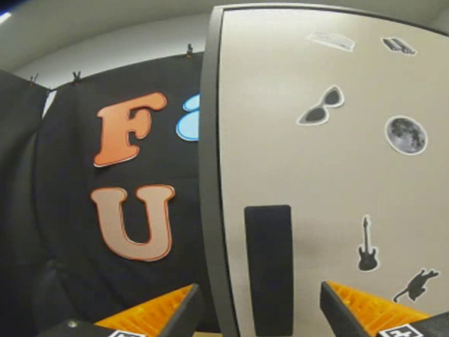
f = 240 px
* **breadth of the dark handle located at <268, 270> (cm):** 3.8
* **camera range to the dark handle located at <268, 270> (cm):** 19.8
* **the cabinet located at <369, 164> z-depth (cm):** 20.5
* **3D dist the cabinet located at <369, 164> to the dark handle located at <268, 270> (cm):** 14.0
